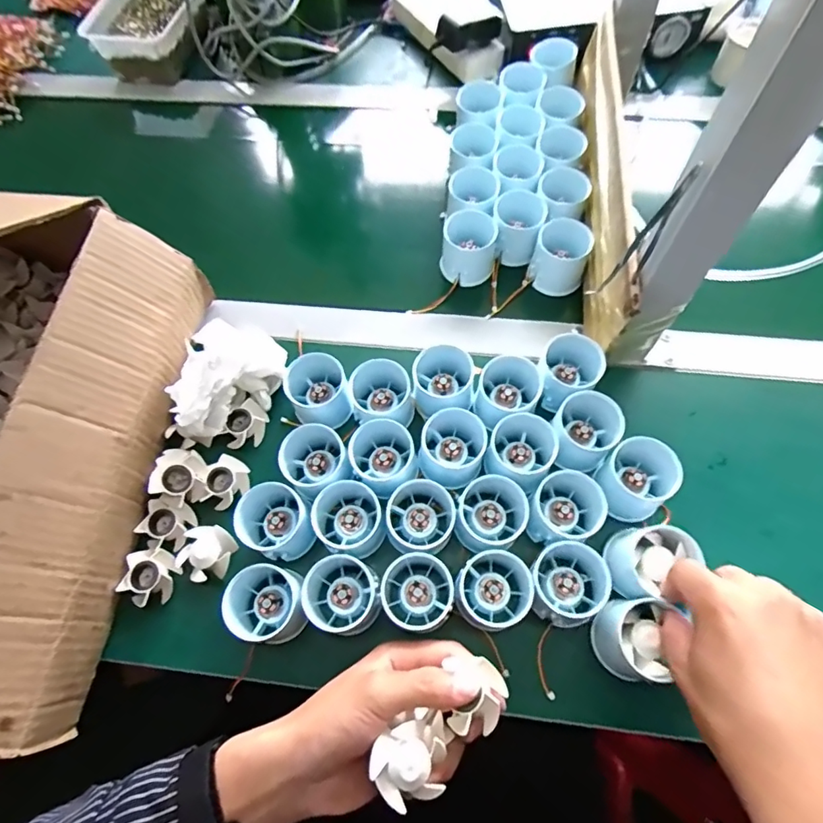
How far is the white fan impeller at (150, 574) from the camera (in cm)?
40.8
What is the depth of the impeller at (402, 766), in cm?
30.0
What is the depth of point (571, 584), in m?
0.361
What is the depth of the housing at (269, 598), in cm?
38.6
